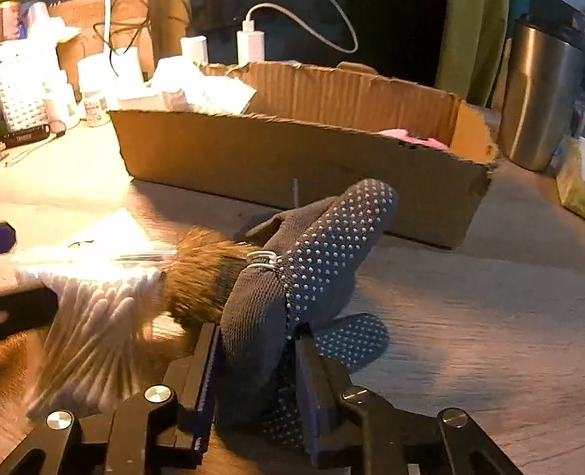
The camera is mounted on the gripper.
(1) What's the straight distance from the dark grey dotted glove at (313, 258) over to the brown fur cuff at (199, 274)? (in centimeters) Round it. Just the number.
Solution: 5
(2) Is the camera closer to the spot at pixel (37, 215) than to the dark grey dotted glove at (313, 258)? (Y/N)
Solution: N.
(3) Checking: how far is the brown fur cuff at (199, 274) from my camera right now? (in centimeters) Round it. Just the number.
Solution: 14
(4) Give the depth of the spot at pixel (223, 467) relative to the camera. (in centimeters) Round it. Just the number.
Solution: 10
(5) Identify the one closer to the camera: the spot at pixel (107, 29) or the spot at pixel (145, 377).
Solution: spot at pixel (145, 377)
